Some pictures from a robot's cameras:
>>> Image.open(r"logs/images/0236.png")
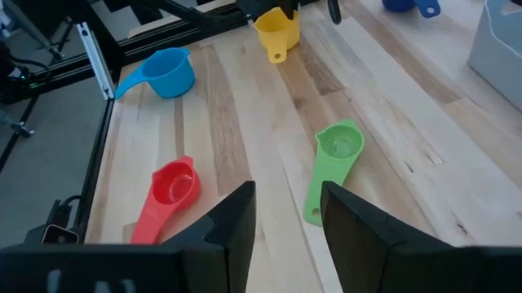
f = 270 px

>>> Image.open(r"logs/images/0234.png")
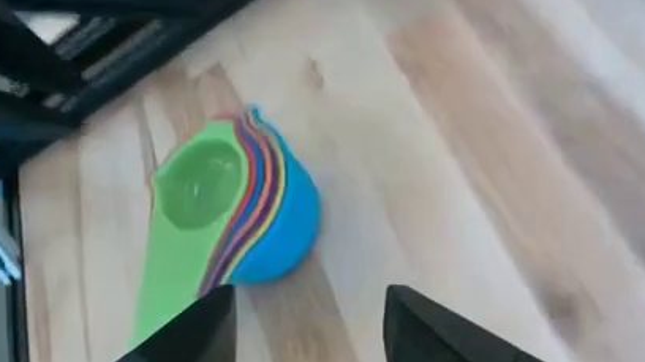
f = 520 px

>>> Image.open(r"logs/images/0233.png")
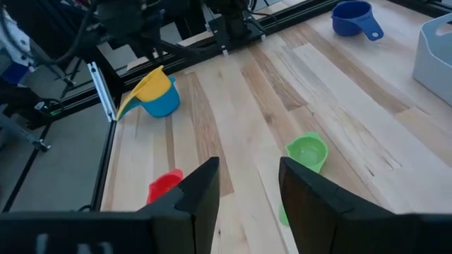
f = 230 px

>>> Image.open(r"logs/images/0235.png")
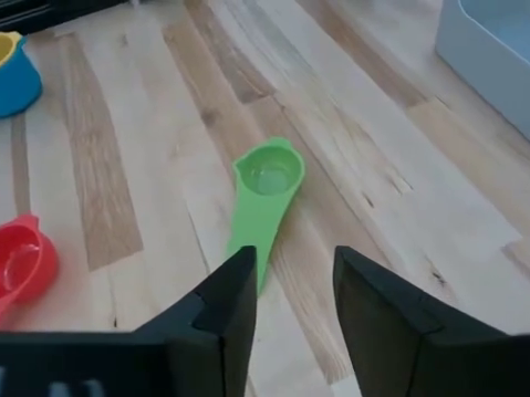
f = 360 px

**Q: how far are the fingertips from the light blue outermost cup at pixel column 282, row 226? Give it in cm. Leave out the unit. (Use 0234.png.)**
14.9

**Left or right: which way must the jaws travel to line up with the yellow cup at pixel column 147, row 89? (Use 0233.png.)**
left

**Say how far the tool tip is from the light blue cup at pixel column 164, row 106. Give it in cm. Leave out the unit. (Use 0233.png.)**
40.8

